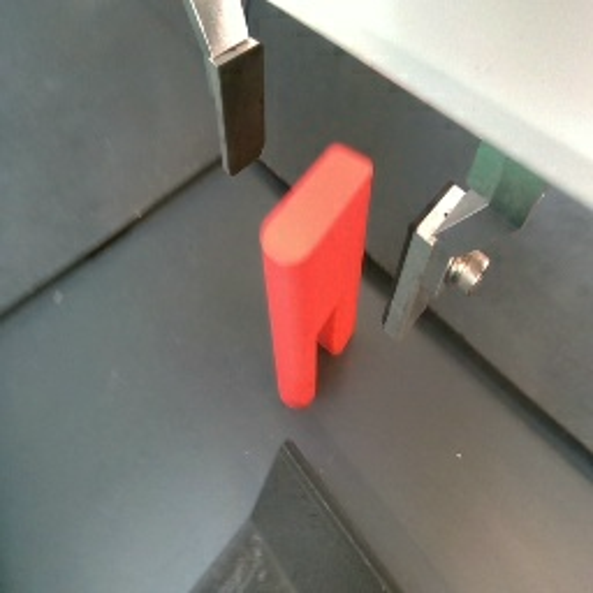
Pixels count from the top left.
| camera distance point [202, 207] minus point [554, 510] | 128 millimeters |
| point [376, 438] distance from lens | 211 millimeters |
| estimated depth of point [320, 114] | 293 millimeters |
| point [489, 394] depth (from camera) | 220 millimeters |
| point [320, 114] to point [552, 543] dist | 256 millimeters |
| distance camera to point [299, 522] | 169 millimeters |
